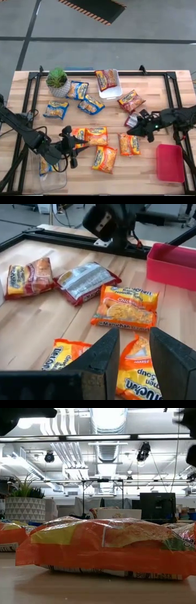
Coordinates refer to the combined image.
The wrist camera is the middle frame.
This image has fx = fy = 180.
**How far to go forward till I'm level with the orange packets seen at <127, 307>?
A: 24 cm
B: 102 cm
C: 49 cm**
A

